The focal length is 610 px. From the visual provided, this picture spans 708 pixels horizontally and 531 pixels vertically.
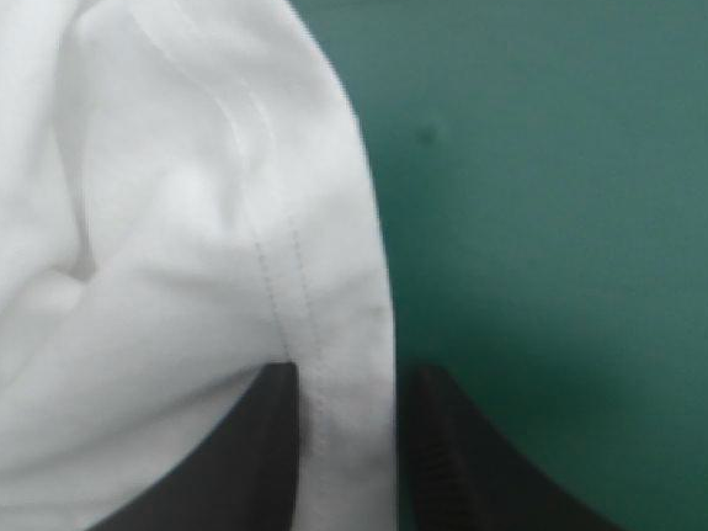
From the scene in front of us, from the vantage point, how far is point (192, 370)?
0.122 m

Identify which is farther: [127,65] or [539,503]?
[127,65]

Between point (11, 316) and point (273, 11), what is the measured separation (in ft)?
0.259

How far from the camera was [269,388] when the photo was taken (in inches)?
4.16

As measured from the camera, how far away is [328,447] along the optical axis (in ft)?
0.410

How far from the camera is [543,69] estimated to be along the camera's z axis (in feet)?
0.366

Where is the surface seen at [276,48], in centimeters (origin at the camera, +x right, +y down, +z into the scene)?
(-1.5, -4.2, 11.7)

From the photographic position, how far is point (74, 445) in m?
0.124

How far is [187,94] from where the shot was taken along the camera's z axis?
11.9cm

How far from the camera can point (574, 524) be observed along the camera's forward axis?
0.232 feet

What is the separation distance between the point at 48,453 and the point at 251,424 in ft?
0.185

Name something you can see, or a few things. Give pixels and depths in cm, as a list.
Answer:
- stitched hem (289, 279): 11.8 cm

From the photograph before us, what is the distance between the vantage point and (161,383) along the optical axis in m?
0.122

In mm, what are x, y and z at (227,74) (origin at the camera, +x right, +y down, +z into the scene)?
(-25, -37, 118)

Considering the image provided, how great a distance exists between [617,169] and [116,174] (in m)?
0.097

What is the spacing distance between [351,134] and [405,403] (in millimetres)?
54
